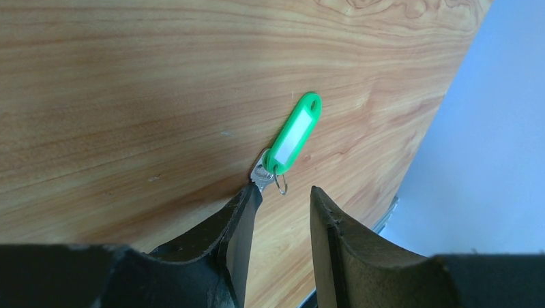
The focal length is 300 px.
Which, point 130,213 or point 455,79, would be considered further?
point 455,79

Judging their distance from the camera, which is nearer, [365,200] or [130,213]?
[130,213]

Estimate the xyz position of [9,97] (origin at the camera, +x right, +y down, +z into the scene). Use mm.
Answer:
(-56, -12, 64)

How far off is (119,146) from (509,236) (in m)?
0.68

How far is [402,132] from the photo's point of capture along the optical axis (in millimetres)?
368

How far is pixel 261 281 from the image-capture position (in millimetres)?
235

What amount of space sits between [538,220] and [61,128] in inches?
26.72

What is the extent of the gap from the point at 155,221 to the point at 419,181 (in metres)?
0.61

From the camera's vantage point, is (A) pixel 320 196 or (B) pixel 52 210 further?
(A) pixel 320 196

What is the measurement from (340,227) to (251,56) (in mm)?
69

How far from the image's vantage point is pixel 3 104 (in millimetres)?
64

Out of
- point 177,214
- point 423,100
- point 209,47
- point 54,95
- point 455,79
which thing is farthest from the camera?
point 455,79

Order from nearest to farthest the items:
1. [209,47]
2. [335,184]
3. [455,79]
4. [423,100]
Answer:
[209,47], [335,184], [423,100], [455,79]

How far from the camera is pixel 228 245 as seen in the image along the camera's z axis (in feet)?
0.25

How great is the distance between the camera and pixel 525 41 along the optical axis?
44.8cm

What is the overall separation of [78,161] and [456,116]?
0.61 metres

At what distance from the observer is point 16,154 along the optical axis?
0.230 ft

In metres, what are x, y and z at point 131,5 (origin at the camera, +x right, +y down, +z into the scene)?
(-0.034, -0.036, 0.073)

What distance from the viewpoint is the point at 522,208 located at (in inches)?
19.88

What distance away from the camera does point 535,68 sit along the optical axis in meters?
0.45

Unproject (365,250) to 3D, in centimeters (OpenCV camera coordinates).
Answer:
(2.3, 2.4, 7.2)

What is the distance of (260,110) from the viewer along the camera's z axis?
0.13 meters

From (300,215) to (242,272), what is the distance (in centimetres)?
13.1
